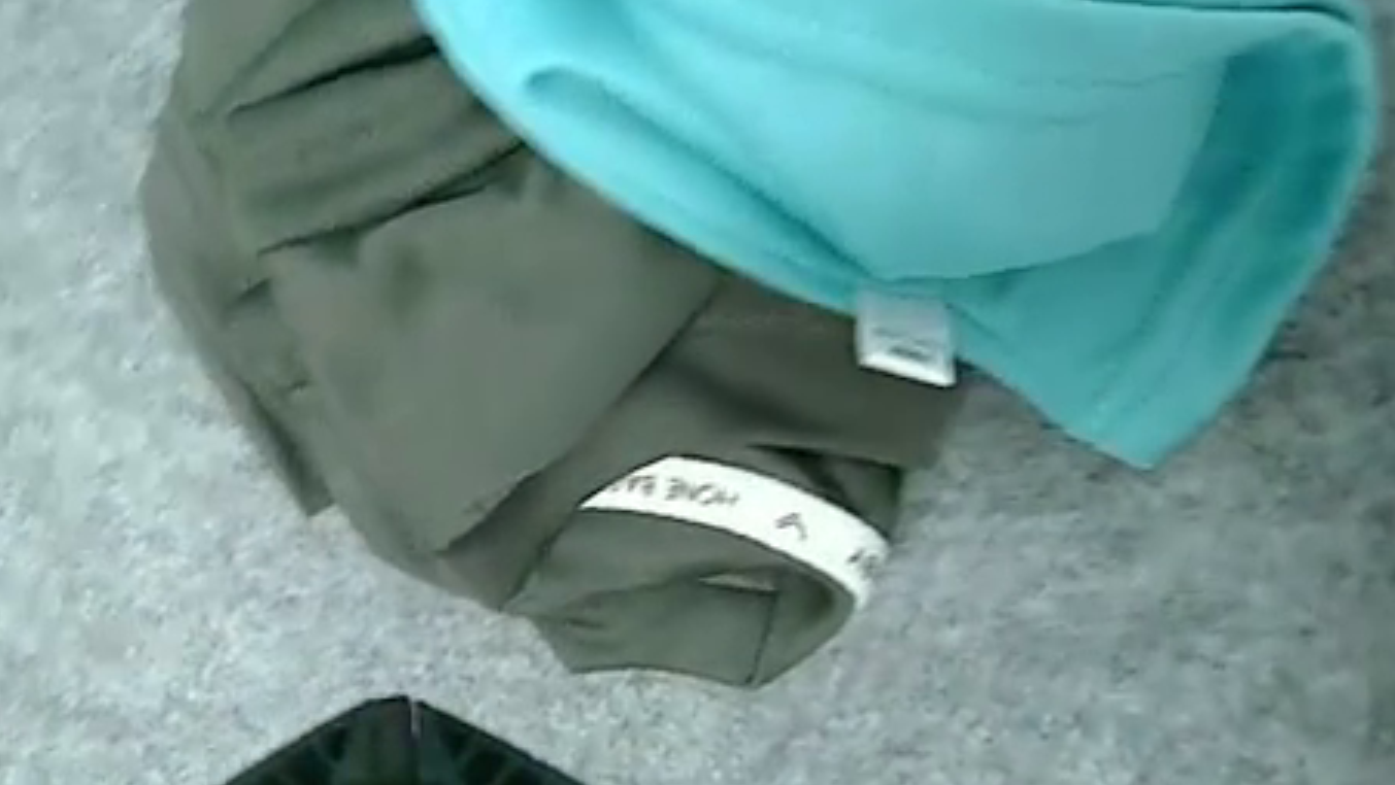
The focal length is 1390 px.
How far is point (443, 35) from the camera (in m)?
0.190
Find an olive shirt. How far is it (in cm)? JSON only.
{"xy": [471, 350], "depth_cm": 20.5}
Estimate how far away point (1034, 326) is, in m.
0.214
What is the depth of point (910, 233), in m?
0.190
